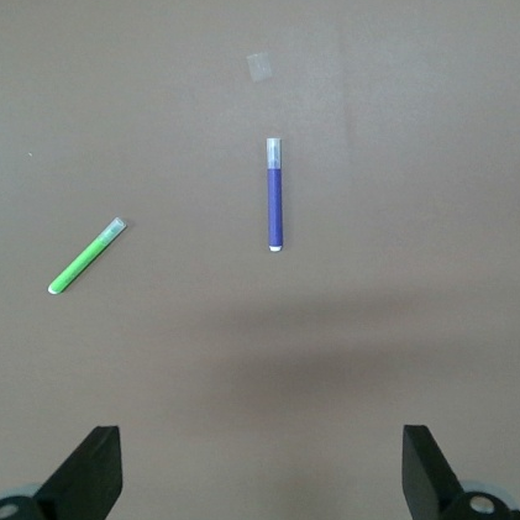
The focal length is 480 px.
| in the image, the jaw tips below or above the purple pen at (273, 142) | below |
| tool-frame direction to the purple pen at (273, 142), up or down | up |
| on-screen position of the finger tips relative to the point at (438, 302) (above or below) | below |
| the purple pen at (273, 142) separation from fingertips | 43.8 cm |
